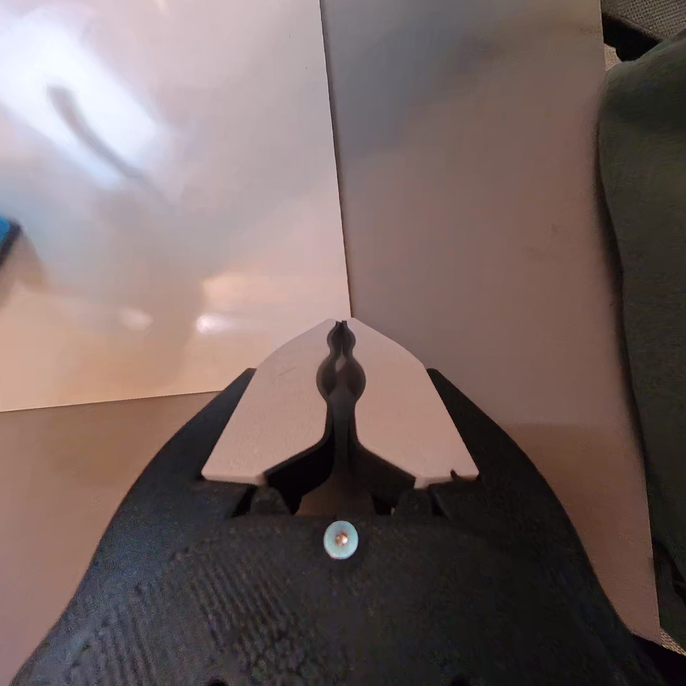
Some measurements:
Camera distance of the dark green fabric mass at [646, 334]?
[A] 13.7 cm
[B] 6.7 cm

A

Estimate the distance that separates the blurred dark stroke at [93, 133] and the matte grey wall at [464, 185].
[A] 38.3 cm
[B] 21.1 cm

B

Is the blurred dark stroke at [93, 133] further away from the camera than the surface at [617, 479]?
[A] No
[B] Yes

B

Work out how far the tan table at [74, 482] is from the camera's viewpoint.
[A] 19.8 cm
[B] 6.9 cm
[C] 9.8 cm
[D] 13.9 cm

D

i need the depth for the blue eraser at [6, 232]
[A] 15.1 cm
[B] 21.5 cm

A

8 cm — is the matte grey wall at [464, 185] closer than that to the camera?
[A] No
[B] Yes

A

